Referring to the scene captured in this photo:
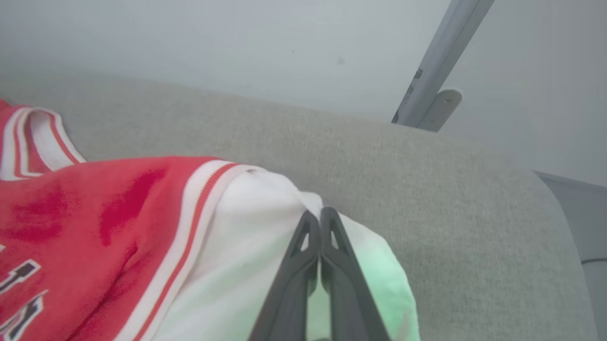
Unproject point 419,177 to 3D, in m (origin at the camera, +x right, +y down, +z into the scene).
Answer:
(0.109, 0.007, 0.240)

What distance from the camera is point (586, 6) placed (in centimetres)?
27.9

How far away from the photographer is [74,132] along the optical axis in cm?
23.8

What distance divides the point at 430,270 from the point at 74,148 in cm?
31.6

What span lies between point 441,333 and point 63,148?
333mm

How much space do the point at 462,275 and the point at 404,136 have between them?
137 mm

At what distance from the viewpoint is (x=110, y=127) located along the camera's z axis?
243 millimetres

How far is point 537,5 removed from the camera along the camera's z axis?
28.8cm

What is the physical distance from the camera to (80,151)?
22.6 cm

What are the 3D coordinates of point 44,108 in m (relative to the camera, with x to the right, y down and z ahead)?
(-0.249, -0.060, 0.248)

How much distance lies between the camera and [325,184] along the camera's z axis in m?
0.228

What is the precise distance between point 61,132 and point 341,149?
0.833 ft

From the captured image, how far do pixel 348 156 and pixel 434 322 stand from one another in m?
0.149

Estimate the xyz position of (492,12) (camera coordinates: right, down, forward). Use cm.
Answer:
(23.4, -19.6, 30.3)

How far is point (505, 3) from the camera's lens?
0.293 metres

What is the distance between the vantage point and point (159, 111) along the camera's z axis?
25.8cm

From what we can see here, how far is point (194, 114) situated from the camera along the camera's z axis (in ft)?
0.847
